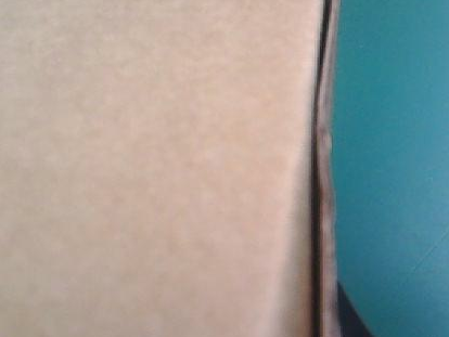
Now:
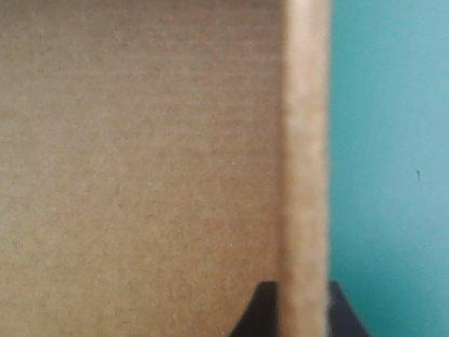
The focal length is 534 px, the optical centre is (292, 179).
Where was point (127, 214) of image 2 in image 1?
out of view
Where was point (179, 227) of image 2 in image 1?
out of view
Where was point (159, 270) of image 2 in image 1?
out of view
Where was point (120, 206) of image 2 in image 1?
out of view
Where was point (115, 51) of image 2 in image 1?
out of view
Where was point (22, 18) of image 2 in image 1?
out of view
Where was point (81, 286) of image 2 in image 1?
out of view
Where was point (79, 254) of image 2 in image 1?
out of view
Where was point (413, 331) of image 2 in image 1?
out of view
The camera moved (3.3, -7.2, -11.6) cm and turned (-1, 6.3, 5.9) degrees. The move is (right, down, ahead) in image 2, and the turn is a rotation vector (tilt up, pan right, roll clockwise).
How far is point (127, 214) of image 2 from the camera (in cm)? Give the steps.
Match in image 1: out of view, so can't triangulate
Estimated depth ≈ 15.7 cm
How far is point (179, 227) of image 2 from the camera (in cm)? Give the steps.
Match in image 1: out of view, so can't triangulate
Estimated depth ≈ 15.8 cm
